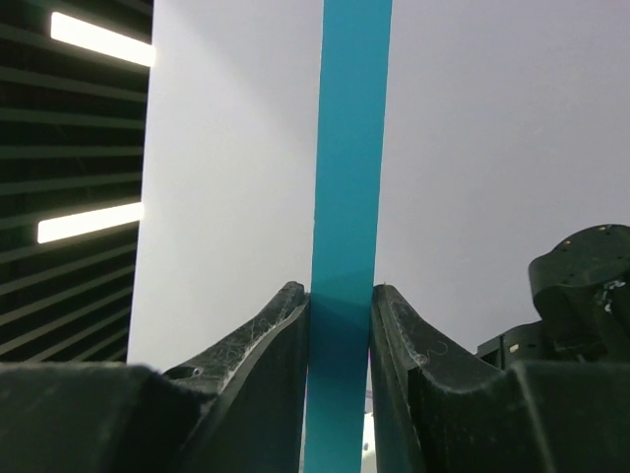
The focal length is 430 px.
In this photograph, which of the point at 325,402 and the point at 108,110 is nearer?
the point at 325,402

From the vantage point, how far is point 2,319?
2.546 m

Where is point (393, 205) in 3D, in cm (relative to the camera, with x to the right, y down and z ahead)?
(12.9, -5.1, 69.2)

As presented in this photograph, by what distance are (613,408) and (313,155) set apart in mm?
696

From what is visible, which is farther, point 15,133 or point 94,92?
point 94,92

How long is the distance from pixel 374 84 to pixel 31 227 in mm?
2921

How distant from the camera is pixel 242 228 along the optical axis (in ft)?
2.544

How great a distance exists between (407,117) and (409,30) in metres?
0.127

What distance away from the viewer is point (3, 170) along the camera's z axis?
92.05 inches

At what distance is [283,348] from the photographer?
0.092 m

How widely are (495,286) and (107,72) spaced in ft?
9.190

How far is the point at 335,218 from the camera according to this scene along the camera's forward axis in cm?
12.7

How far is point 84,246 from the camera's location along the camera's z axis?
2.935 m

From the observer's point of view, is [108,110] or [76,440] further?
[108,110]

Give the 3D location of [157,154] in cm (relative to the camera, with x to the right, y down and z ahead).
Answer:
(-28.1, -14.7, 78.7)

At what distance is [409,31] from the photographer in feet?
2.051

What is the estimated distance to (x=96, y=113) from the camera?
107.68 inches

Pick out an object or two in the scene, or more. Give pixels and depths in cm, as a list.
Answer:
- blue bar [351, 148]: 12.4 cm
